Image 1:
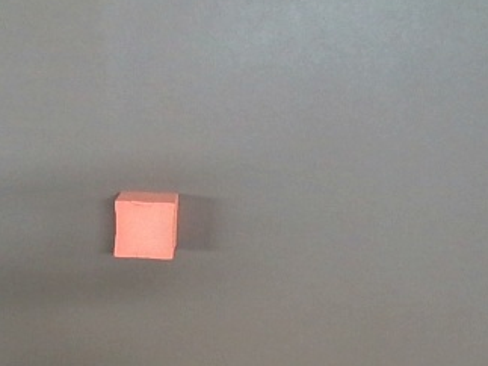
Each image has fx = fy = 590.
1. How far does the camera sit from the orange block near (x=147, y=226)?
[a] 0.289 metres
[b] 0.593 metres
b
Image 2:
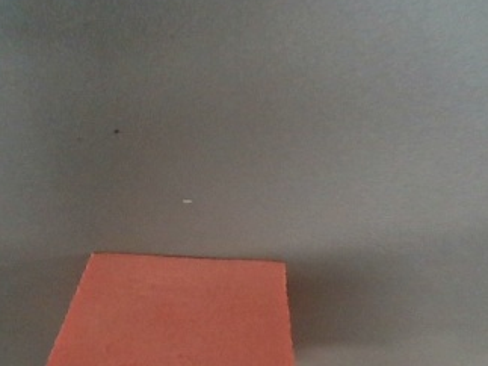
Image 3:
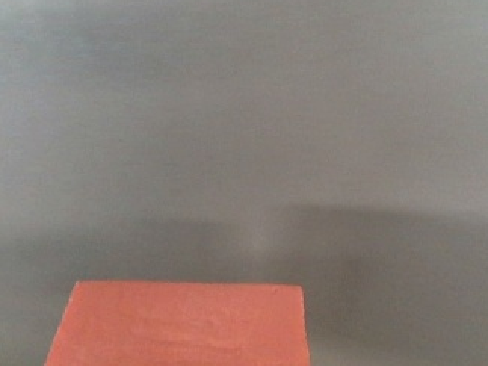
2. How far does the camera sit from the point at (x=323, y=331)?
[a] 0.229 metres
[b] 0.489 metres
a
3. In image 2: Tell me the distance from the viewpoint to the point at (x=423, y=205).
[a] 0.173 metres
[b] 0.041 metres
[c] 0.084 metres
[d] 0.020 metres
a
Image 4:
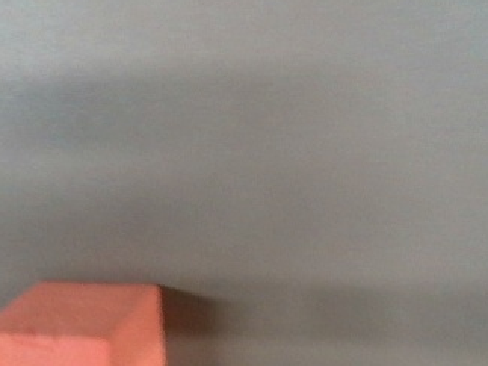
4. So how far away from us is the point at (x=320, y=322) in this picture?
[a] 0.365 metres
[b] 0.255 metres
b
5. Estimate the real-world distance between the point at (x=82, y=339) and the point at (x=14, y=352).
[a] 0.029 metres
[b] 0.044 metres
a
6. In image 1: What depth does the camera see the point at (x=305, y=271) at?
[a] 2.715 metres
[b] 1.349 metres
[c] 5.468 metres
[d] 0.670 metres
d
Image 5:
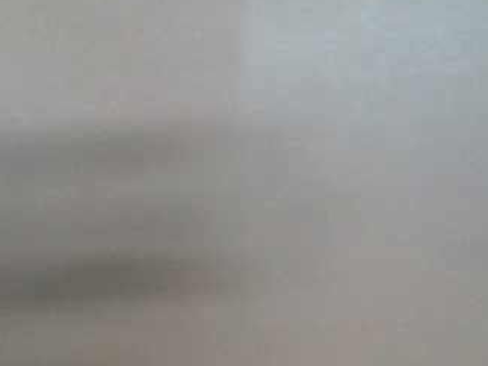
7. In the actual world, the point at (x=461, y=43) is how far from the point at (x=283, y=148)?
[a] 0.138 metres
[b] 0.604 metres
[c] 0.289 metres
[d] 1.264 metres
a
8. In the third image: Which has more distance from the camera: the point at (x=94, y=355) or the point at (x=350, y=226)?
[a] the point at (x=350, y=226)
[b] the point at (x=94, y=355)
a
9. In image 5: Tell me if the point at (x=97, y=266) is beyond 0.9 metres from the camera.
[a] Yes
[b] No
b
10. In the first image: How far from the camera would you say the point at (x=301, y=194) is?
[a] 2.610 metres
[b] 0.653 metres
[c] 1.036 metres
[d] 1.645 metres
b
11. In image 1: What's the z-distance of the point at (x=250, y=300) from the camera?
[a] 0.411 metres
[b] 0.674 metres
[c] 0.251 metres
b
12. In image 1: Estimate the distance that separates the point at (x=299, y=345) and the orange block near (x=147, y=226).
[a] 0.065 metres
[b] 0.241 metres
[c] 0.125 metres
b
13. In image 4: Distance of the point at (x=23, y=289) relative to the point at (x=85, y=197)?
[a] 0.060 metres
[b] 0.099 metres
a
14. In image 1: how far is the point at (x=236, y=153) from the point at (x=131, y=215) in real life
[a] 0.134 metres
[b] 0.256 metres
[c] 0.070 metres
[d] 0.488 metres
a
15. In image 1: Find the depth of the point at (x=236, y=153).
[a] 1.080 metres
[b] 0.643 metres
b
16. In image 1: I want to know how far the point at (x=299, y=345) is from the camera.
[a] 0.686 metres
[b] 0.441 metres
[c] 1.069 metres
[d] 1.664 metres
a
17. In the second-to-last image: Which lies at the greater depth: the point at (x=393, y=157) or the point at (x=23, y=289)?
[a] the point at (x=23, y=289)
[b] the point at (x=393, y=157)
a
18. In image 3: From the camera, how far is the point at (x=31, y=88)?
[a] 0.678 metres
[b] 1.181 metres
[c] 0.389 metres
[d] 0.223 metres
d
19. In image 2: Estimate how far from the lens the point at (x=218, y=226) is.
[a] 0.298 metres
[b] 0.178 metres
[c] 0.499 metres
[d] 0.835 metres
b
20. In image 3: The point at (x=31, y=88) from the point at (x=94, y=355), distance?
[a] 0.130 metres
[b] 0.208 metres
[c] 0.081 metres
a
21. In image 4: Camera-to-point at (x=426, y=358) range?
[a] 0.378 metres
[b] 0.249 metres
b
